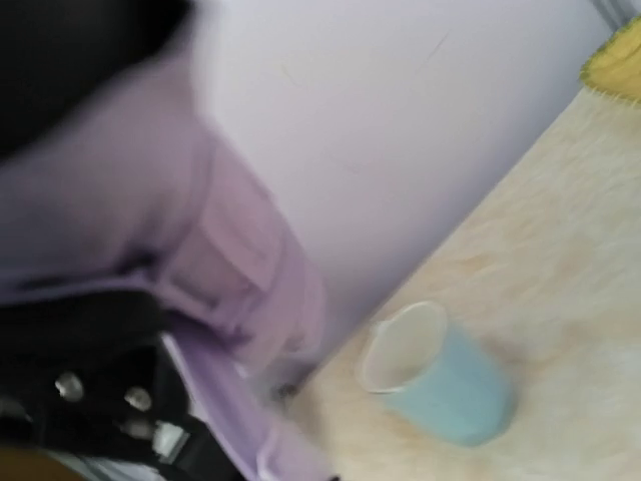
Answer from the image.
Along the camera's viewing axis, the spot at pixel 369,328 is 670 millimeters out.
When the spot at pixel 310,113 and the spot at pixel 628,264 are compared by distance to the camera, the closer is the spot at pixel 628,264.
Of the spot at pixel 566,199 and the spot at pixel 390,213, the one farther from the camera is the spot at pixel 390,213.
